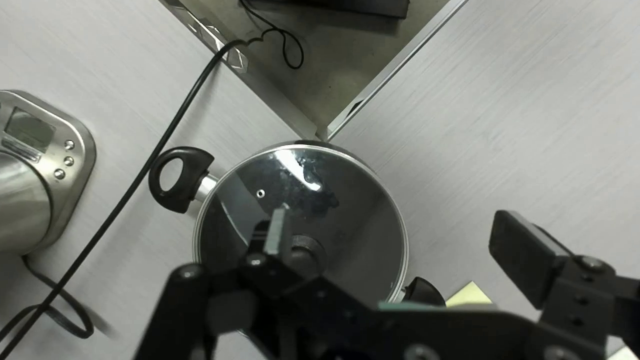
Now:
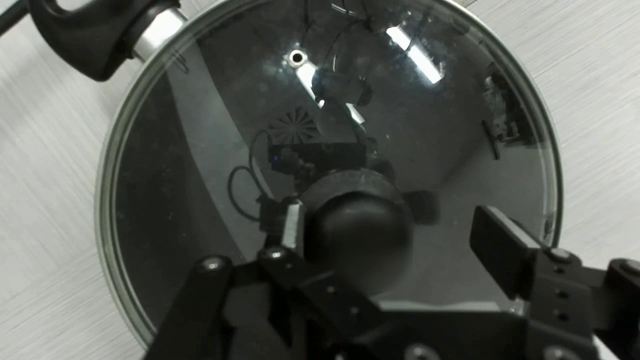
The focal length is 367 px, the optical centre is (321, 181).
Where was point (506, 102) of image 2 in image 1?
[360, 187]
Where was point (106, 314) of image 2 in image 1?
hidden
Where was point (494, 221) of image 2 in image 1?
on the gripper
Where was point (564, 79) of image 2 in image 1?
[432, 133]
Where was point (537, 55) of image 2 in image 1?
[411, 124]
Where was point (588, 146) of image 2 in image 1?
[459, 167]
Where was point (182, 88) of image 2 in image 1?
[218, 211]
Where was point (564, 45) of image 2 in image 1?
[426, 114]
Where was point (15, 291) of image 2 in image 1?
hidden
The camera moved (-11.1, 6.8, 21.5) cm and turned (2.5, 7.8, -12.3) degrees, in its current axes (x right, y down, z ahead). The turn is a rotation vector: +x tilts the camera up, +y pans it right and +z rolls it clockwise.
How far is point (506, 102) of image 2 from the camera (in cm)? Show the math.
Match in image 1: (360, 187)
Lens distortion: small
Corrected for the turn = (360, 187) rotated by (-2.5, -7.8, 12.3) degrees = (306, 206)
Parallax in x = 306 − 506 = -200 px
Pixels from centre = 306 − 321 = -15 px
Depth = (focal length × move right − pixels from centre × move ahead) / parallax = (367 × (-11.1) − (-15) × 21.5) / (-200) = (-4073.7 − (-322.5)) / (-200) = -3751.2 / (-200) = 18.8 cm
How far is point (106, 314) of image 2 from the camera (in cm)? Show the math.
Match in image 1: hidden, so can't triangulate
Depth ≈ 31.5 cm
